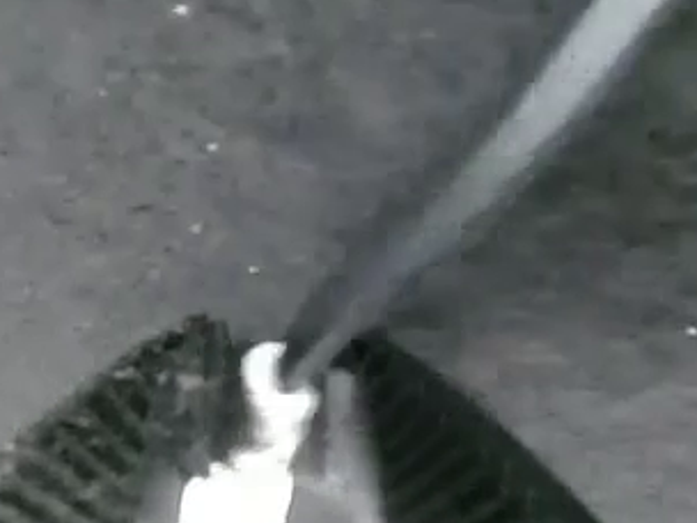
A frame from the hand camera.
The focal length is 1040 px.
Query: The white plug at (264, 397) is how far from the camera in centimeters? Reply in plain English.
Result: In this image, the depth of the white plug at (264, 397) is roughly 13.0 cm.
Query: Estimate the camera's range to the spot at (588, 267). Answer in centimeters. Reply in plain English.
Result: The z-distance from the camera to the spot at (588, 267) is 11.9 cm.
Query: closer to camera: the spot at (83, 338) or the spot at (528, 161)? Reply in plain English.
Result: The spot at (83, 338) and the spot at (528, 161) differ in depth, and the closer of them is the spot at (528, 161).
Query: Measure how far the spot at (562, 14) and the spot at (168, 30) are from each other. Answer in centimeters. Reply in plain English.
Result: Taking depth into account, the spot at (562, 14) and the spot at (168, 30) are 4.0 cm apart.
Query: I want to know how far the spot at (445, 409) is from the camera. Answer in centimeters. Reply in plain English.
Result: The spot at (445, 409) has a depth from the camera of 11.6 cm.
